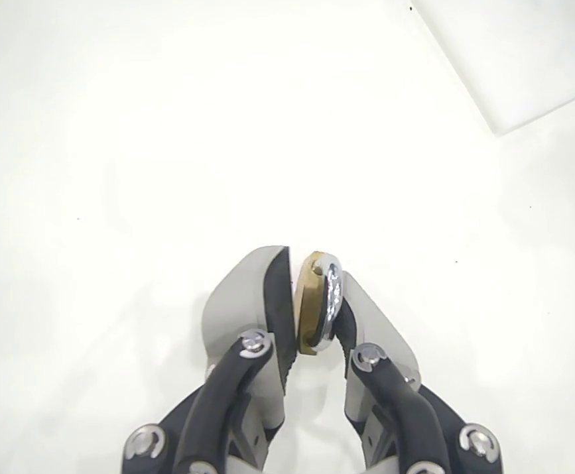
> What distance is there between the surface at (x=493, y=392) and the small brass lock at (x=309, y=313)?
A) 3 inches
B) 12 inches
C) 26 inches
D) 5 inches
D) 5 inches
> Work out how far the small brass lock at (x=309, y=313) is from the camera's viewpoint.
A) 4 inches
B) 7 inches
A) 4 inches
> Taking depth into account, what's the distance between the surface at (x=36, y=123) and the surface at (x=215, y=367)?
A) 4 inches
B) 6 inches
B) 6 inches
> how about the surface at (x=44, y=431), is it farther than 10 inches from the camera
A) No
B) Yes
A) No
